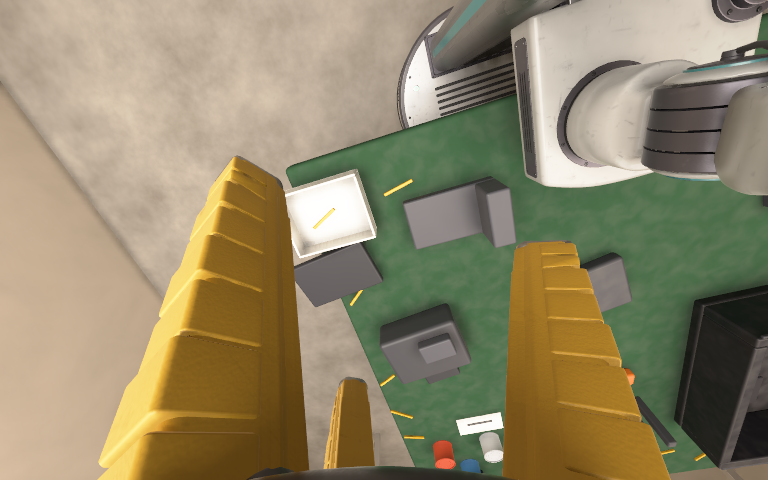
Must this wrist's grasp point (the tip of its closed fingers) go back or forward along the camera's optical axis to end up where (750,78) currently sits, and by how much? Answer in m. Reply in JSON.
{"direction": "forward", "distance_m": 0.112}

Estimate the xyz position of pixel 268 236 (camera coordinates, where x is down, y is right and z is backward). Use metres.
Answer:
(-0.001, -0.032, -0.080)

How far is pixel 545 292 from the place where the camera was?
0.091 m

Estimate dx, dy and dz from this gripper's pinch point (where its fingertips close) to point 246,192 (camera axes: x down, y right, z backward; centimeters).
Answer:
(-3.6, -4.1, 4.9)

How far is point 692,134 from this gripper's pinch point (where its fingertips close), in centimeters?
36.0

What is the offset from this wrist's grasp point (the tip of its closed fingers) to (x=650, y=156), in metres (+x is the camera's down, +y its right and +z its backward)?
(-0.116, 0.301, -0.190)

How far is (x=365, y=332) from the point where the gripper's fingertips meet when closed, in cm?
79.5

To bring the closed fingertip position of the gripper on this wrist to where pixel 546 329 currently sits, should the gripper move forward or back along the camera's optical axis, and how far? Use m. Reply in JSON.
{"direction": "back", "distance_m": 0.056}

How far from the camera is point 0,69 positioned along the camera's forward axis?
4.027 feet

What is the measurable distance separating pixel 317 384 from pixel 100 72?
2038mm

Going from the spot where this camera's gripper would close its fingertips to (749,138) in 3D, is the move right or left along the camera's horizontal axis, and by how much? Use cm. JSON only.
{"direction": "right", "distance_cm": 27.1}

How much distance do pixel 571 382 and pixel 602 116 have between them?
447mm

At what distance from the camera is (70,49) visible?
119.5 cm

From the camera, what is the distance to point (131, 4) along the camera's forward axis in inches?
44.52

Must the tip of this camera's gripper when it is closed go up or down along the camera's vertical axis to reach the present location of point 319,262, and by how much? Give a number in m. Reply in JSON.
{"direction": "down", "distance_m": 0.037}

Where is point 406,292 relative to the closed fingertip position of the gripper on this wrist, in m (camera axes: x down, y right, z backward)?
(0.129, 0.065, -0.686)

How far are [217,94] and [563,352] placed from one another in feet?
5.146

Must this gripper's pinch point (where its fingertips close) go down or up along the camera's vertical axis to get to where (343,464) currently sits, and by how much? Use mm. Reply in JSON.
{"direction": "down", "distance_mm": 54}

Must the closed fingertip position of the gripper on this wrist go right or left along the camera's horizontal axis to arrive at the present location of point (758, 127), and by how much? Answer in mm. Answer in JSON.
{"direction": "right", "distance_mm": 268}

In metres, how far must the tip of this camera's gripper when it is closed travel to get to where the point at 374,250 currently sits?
0.632
